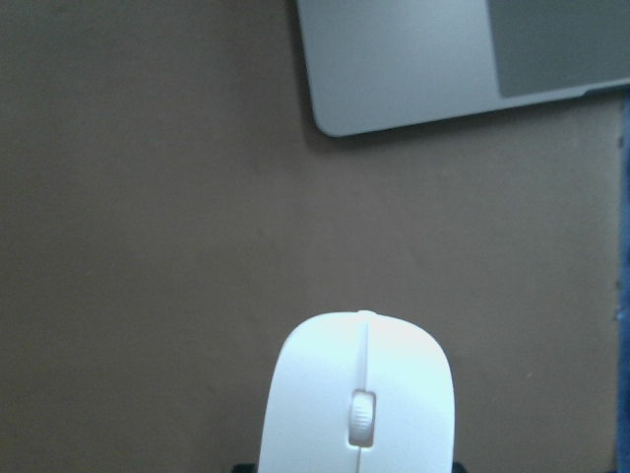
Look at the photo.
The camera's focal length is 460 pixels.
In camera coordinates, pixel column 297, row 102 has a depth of 19.9 centimetres.
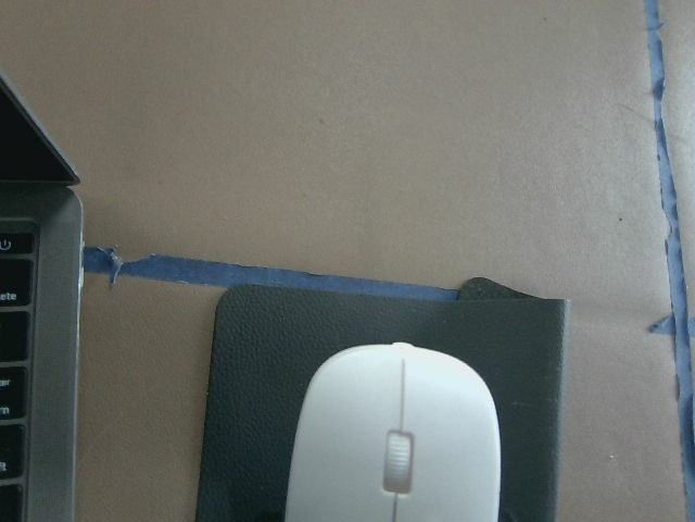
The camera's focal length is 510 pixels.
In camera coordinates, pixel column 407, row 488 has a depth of 12.6 centimetres.
